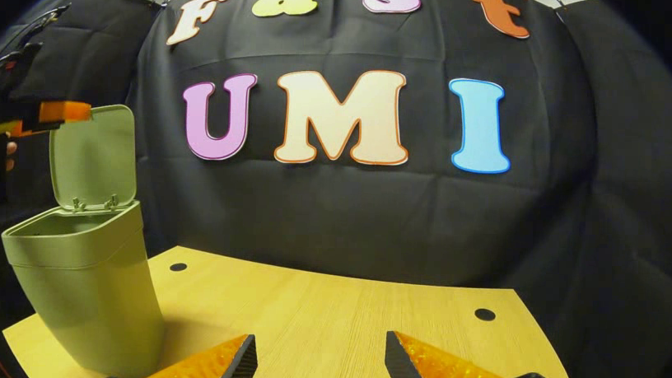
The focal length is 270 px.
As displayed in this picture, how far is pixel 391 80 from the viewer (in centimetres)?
64.4

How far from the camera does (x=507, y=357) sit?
33.2 centimetres

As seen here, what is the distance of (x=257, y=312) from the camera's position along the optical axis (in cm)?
47.5

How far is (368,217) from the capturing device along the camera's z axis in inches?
26.76

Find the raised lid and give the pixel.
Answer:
(93, 156)

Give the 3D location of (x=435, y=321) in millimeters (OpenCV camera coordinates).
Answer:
(214, 298, 471)

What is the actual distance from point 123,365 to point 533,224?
950 millimetres

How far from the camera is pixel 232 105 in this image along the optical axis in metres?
0.731

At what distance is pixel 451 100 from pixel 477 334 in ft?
2.015

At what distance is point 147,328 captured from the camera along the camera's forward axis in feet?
0.925

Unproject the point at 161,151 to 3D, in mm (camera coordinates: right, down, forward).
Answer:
(-575, -173, 776)

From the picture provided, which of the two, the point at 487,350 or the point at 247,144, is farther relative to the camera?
the point at 247,144

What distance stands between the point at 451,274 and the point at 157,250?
3.258 ft

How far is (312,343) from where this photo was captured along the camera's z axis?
0.397 meters

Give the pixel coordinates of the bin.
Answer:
[83,290]

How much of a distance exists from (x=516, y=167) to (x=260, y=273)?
0.749 metres

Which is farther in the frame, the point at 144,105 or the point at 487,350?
the point at 144,105

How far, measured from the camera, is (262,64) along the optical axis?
0.708m

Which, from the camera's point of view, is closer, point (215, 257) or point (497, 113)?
point (497, 113)
